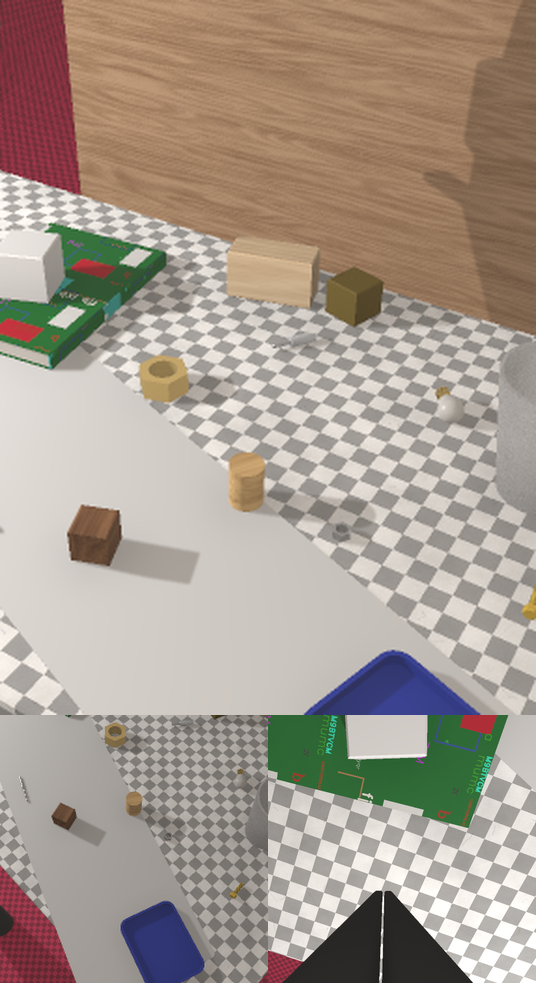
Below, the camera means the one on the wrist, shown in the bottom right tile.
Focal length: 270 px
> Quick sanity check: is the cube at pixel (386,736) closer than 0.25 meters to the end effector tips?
yes
